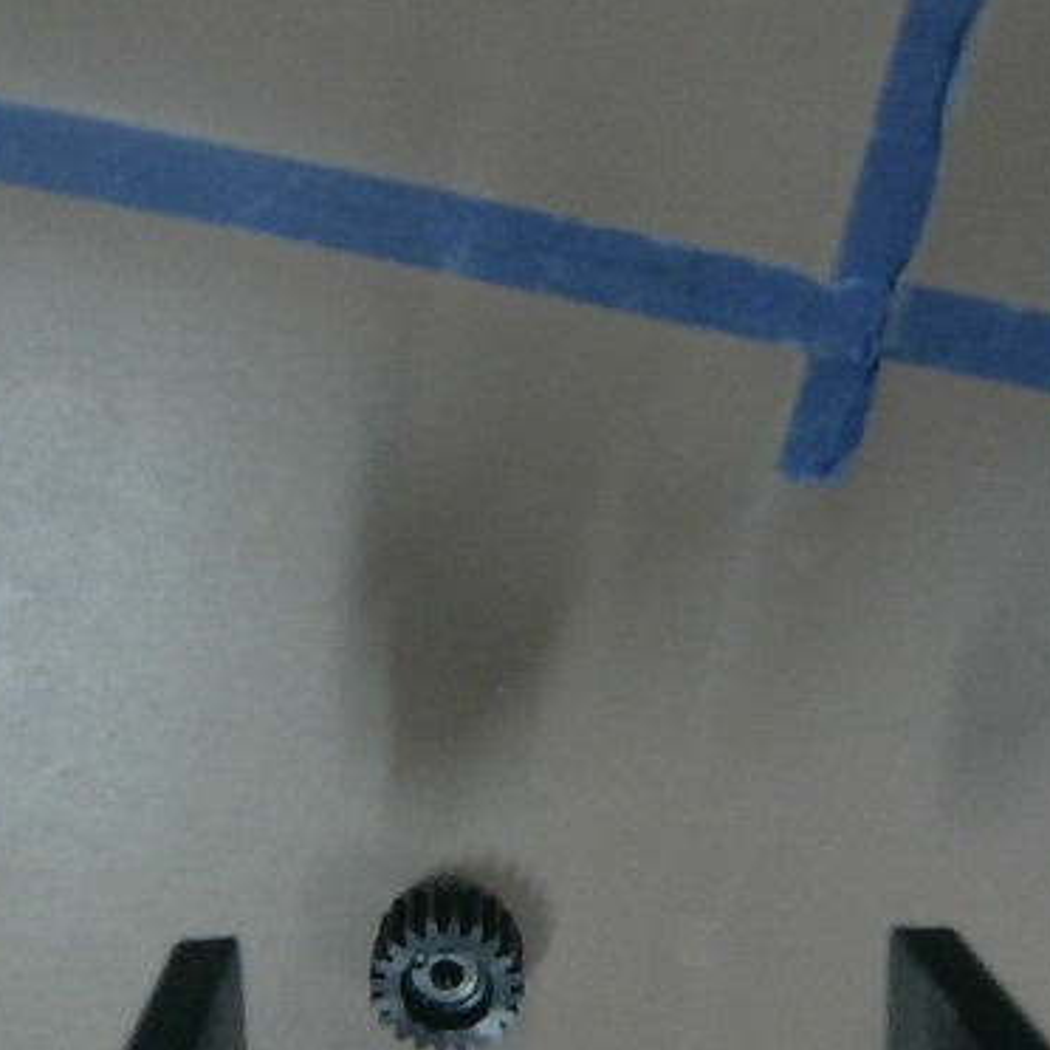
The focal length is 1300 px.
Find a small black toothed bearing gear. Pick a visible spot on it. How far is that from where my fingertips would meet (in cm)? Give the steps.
Where the fingertips would meet: at (562, 992), depth ≈ 16.0 cm
Small black toothed bearing gear: at (447, 961), depth ≈ 18.5 cm
Forward = object depth - fingertip depth = 18.5 - 16.0 = 2.5 cm
Right of the fingertips ≈ -1.5 cm
Down from the fingertips ≈ 0.5 cm
Total distance = sqrt(forward^2 + right^2 + down^2) = sqrt(2.5^2 + (-1.5)^2 + 0.5^2) = 3.0 cm
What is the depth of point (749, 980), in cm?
19.3
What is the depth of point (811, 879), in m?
0.189
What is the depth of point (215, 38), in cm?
16.0
